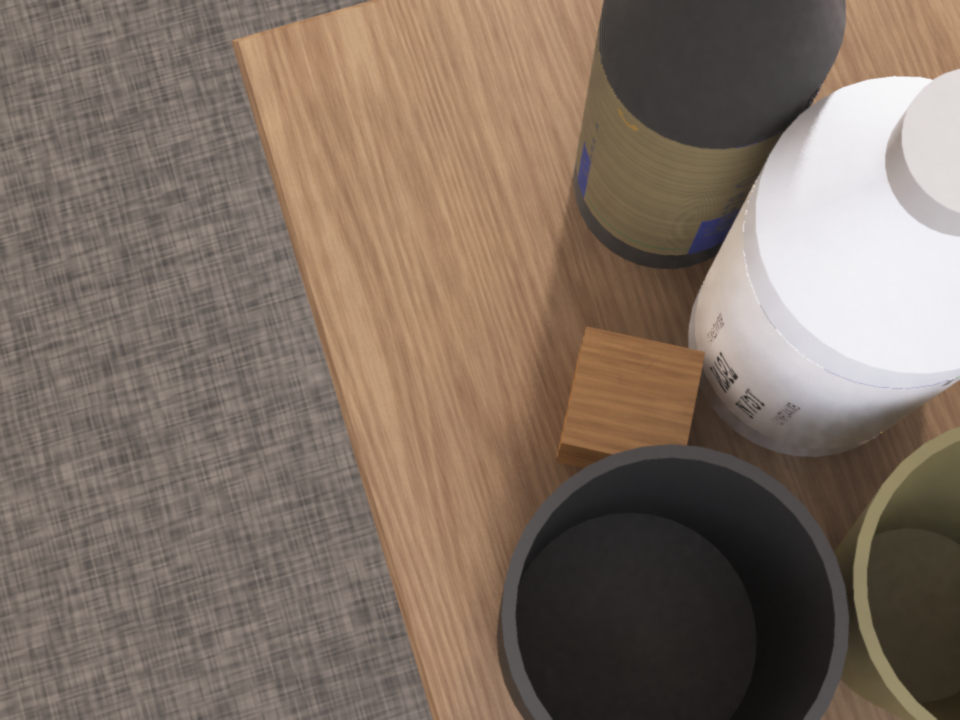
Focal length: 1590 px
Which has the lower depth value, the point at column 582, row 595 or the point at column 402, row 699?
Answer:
The point at column 582, row 595
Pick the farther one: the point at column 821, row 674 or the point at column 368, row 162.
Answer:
The point at column 368, row 162
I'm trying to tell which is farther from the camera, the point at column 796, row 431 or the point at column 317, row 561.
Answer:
The point at column 317, row 561
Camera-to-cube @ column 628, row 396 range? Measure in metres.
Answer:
0.428 metres
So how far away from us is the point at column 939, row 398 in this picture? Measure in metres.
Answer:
0.462 metres
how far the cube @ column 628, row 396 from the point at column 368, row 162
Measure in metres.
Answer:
0.112 metres
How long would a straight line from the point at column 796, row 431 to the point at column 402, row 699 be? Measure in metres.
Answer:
0.830 metres
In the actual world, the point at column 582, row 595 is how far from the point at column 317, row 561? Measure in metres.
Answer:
0.804 metres
